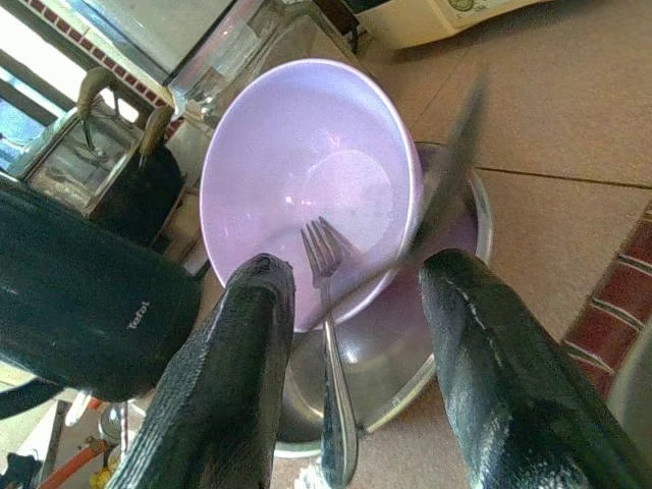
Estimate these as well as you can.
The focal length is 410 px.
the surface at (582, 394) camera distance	2.3 in
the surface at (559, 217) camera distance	7.1 in
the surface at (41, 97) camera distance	32.1 in
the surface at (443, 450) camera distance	6.3 in
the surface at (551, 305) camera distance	6.3 in
